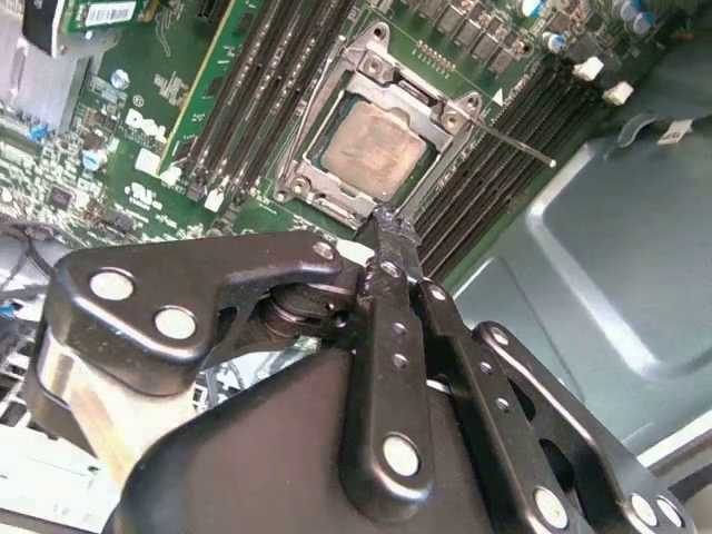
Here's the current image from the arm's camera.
Q: Looking at this photo, what's the depth of the point at (58, 267)? I need it in centimetres.
A: 7
Q: Depth estimate for the point at (497, 55), please. I need it in centimetres.
A: 20
Q: What distance is there between the point at (58, 267) and the point at (501, 283)? I need it in centimetres.
A: 21
Q: Tell me how far into the scene the point at (197, 359) sits, measured from the camera. I need it in centimetres.
A: 7
Q: Depth of the point at (501, 283) from the viewer? I need it in centimetres.
A: 24
